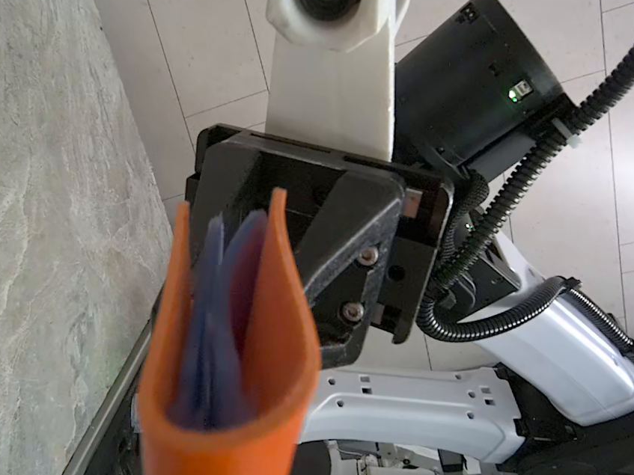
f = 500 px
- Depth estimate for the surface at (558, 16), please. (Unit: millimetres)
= 665
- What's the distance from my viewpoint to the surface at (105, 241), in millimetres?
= 478
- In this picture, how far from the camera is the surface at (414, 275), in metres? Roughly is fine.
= 0.21
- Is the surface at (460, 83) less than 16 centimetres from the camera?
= no
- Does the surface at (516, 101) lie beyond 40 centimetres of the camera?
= no
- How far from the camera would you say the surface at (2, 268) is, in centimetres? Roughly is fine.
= 32
